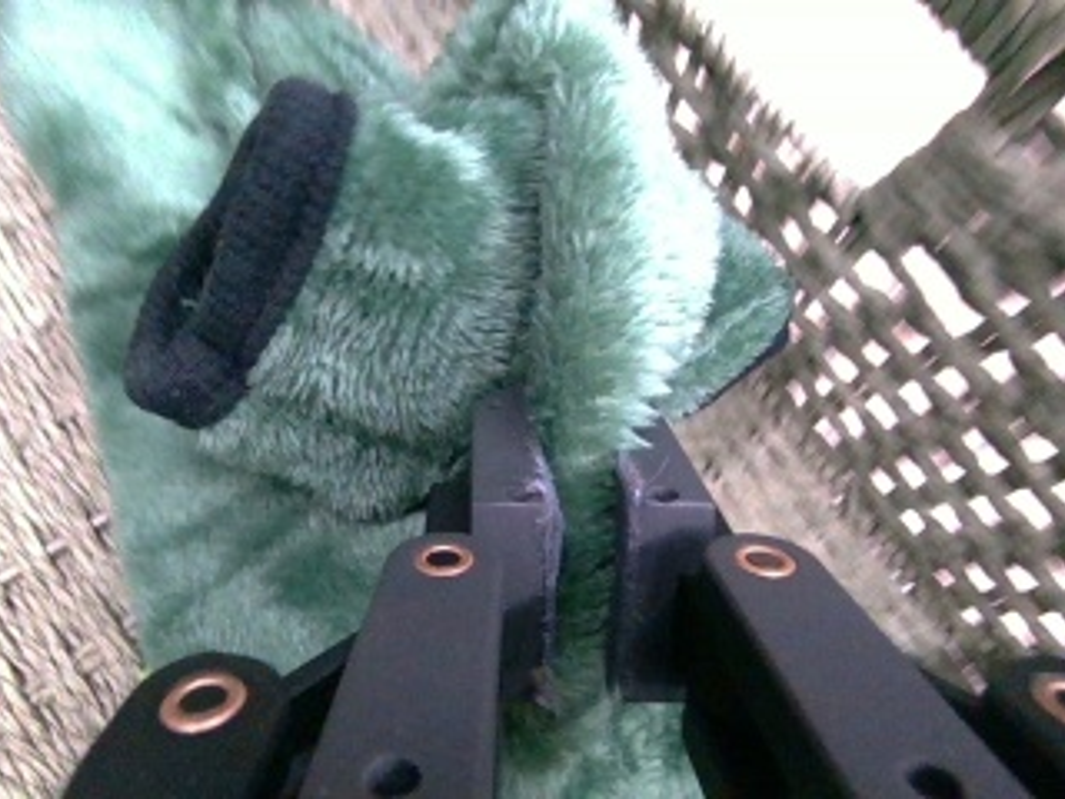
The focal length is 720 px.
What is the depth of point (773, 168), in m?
0.144
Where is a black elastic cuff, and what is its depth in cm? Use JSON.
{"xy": [231, 251], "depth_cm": 11.5}
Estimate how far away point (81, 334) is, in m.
0.168
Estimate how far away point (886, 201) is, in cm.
12.6
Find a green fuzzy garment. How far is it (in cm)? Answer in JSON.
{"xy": [457, 334], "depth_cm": 11.8}
